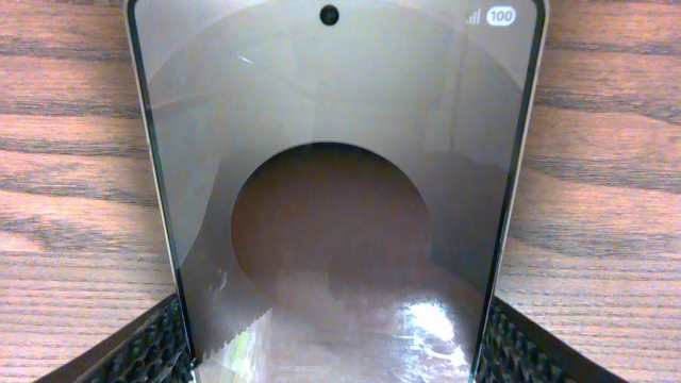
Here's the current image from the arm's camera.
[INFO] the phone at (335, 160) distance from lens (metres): 0.074
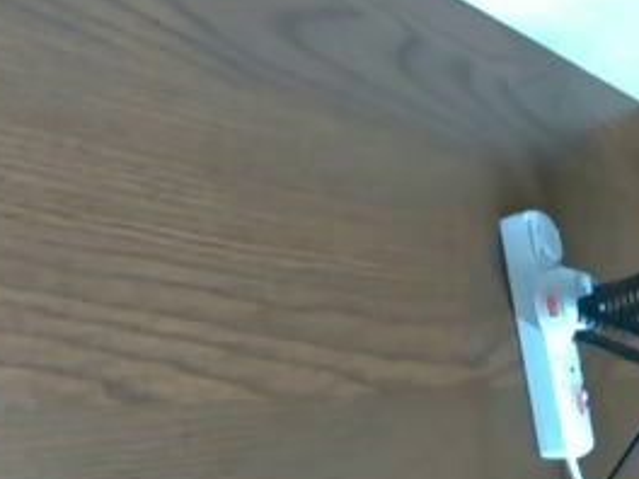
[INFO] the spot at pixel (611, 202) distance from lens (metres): 0.923
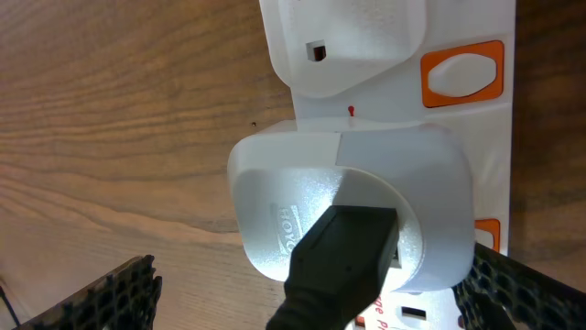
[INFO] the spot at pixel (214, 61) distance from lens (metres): 0.143
